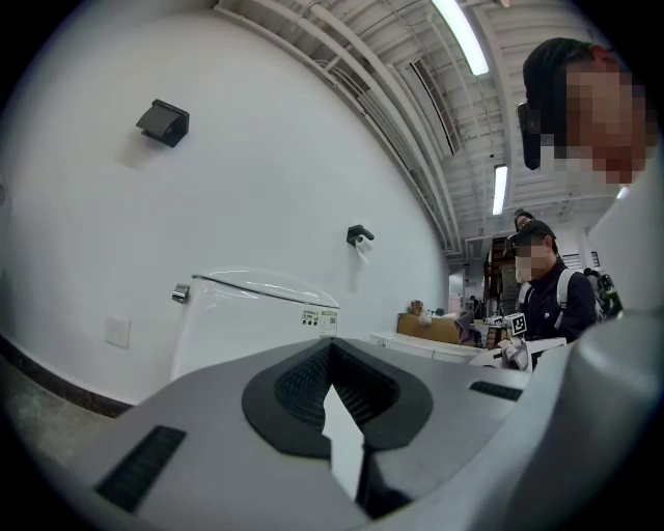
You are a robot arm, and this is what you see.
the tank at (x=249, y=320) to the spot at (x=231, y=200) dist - 48.7 cm.
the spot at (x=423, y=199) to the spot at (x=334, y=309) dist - 267.2 cm.
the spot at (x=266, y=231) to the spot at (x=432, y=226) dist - 303.5 cm.
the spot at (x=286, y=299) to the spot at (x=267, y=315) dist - 5.9 cm.
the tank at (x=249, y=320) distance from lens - 26.1 cm.
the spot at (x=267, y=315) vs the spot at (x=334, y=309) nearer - The spot at (x=267, y=315).
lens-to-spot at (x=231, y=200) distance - 51.3 cm.
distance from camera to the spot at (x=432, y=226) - 264.5 cm.
